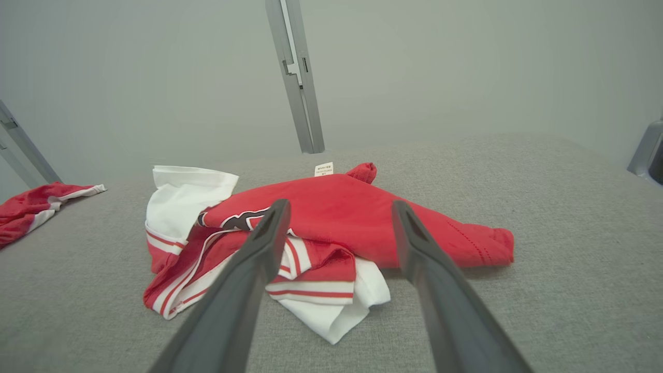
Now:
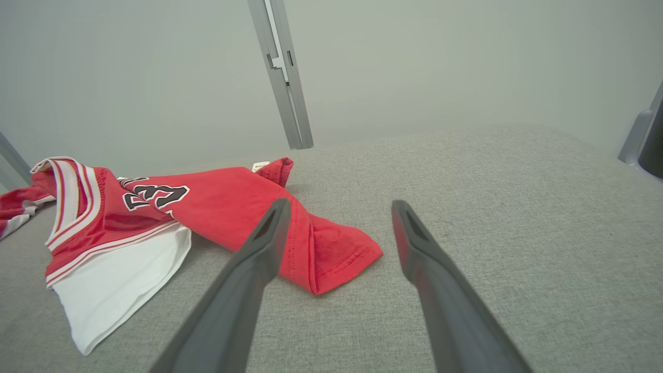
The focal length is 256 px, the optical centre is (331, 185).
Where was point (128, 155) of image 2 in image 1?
[144, 154]
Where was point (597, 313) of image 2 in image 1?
[603, 316]
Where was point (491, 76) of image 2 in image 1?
[502, 85]
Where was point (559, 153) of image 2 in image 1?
[568, 163]
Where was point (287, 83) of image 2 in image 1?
[300, 86]
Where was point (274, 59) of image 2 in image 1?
[290, 65]
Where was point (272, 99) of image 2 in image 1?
[285, 103]
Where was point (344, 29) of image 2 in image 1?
[358, 37]
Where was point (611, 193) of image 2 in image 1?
[619, 203]
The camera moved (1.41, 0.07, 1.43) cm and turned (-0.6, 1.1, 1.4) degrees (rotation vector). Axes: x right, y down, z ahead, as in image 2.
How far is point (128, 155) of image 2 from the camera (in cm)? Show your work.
Match in image 1: (144, 154)
Lens distortion: small
Corrected for the turn = (144, 154) rotated by (0.6, -1.1, -1.4) degrees = (135, 156)
Shift in x = 135 - 128 = 7 px, too small to triangulate
Estimated depth ≈ 81.2 cm
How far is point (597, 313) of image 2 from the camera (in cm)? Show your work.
Match in image 1: (603, 316)
Lens distortion: too large to triangulate
Estimated depth ≈ 16.4 cm
